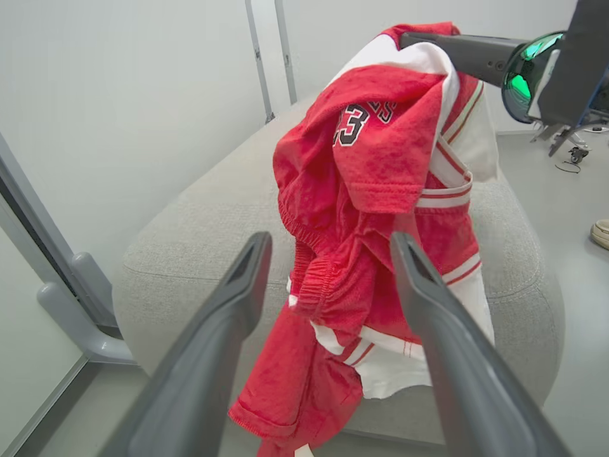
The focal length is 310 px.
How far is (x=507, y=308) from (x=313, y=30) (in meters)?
1.311

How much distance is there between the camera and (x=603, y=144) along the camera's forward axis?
1223 millimetres

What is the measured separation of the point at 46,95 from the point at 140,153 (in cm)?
22.9

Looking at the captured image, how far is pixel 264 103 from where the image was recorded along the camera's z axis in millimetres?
1467

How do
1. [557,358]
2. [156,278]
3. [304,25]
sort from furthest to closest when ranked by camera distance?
[304,25]
[156,278]
[557,358]

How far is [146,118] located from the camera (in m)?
0.798

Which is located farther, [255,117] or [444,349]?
[255,117]

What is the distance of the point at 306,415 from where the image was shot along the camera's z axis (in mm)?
279

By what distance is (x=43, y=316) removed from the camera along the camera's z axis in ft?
1.904

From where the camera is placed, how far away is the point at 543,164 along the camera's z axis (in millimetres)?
1134

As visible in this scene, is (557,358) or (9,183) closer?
(557,358)

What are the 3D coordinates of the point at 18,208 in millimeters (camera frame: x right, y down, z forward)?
(-470, -33, 542)

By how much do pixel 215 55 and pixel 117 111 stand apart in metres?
0.500

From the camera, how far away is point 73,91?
621mm

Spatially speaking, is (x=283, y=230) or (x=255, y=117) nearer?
(x=283, y=230)

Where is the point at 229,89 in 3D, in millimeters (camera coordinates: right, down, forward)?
(-279, -516, 1170)

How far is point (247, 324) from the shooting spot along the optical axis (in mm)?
88

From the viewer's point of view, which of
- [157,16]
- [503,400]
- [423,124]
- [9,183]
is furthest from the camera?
[157,16]

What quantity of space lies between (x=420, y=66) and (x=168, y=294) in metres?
0.355

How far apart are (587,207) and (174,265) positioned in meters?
1.157

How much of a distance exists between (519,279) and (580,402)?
383mm

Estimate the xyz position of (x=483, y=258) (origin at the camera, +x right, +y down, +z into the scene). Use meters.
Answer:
(0.181, 0.030, 0.298)

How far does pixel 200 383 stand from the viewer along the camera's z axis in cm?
6.5
